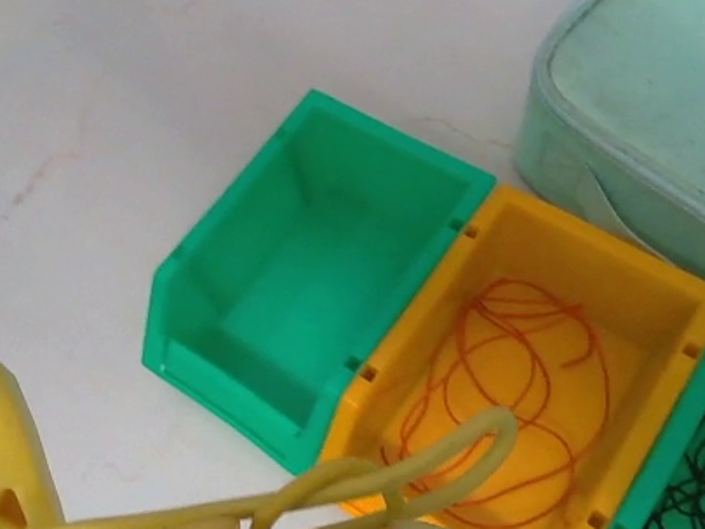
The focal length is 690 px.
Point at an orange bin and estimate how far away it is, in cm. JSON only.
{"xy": [543, 317], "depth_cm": 39.1}
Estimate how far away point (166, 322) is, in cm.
37.3
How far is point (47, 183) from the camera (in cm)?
49.0
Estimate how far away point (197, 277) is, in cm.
37.6
